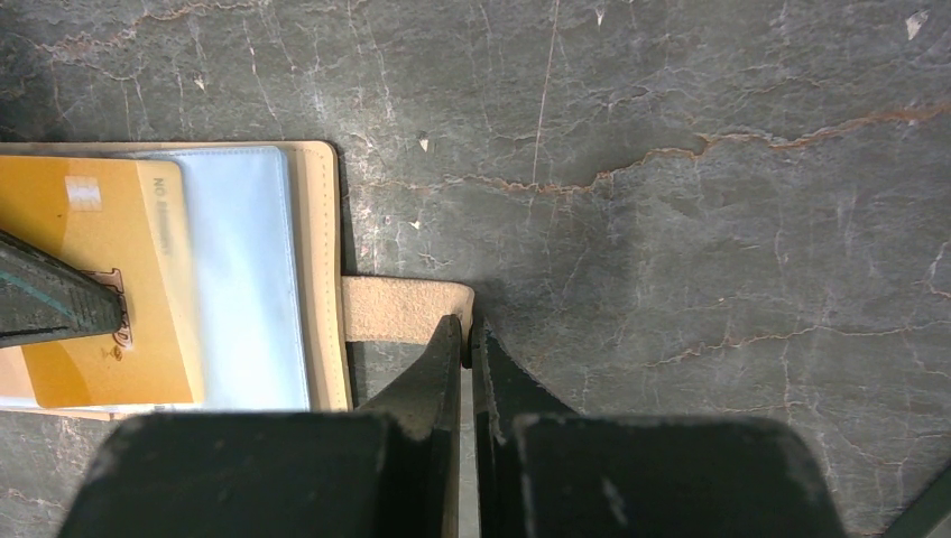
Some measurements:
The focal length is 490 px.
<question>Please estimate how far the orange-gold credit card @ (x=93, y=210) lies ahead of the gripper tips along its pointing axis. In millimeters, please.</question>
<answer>The fingertips would come level with the orange-gold credit card @ (x=93, y=210) after a forward move of 28 millimeters.</answer>
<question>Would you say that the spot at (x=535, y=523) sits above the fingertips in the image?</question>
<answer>No.</answer>
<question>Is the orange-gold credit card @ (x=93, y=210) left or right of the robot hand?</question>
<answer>Relative to the end effector, the orange-gold credit card @ (x=93, y=210) falls on the left.</answer>
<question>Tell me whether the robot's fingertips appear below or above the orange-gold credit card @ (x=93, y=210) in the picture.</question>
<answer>The robot's fingertips appear below the orange-gold credit card @ (x=93, y=210) in the picture.</answer>
